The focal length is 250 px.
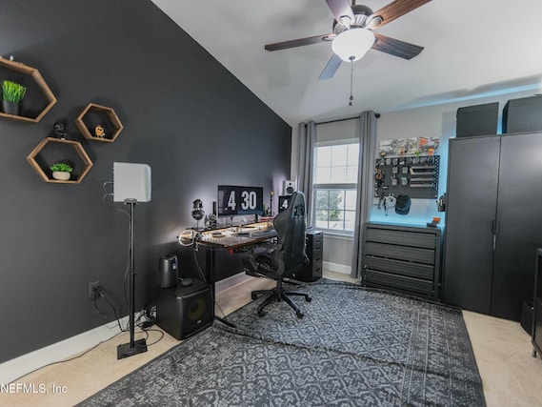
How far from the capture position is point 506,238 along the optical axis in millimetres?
2428

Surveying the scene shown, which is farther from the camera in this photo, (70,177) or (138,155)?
(138,155)

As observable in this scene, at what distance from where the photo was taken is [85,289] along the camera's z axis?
1.86 metres

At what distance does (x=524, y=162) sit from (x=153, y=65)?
11.7 ft

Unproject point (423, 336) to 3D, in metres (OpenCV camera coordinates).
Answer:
(1.28, 1.12, 2.10)

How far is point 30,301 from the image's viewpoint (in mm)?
1607

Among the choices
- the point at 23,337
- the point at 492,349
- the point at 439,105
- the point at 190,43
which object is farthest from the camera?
the point at 439,105

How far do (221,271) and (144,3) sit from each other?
2787 mm

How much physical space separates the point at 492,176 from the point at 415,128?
1087mm

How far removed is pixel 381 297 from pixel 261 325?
59.2 inches

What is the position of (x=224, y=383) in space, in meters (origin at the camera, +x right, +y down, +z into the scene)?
(-0.29, 1.12, 1.53)

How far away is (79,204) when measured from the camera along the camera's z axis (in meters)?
1.82

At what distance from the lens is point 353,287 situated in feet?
10.4

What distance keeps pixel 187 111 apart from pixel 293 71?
129 cm

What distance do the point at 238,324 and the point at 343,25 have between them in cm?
244

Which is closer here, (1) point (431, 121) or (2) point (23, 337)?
(2) point (23, 337)

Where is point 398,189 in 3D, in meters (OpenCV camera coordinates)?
(1.70, -0.19, 3.33)

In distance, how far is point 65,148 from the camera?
5.72 feet

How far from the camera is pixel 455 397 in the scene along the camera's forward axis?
4.82 ft

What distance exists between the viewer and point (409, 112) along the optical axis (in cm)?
327

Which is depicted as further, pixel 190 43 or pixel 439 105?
pixel 439 105

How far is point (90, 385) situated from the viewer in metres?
1.48

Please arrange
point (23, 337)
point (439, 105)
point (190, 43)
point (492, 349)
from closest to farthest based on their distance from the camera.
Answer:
point (23, 337) → point (492, 349) → point (190, 43) → point (439, 105)
